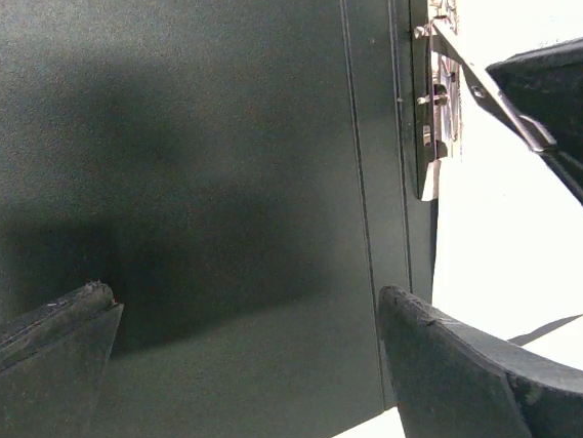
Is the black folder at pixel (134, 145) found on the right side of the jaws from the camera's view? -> No.
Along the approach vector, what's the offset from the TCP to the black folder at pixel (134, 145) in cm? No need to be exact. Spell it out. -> Three centimetres.
